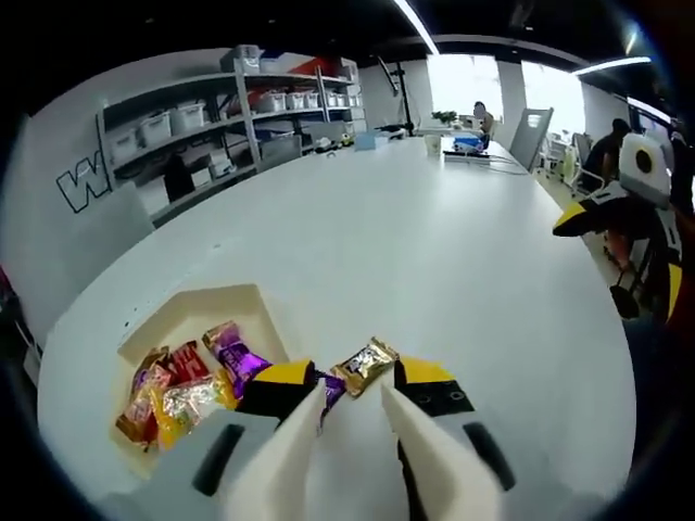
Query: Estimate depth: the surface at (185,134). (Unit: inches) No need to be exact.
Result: 52 in
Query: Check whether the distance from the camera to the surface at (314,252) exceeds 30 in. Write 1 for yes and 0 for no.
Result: 0
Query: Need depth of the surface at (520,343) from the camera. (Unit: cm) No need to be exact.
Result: 14 cm
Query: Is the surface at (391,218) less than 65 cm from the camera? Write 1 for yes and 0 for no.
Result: 1
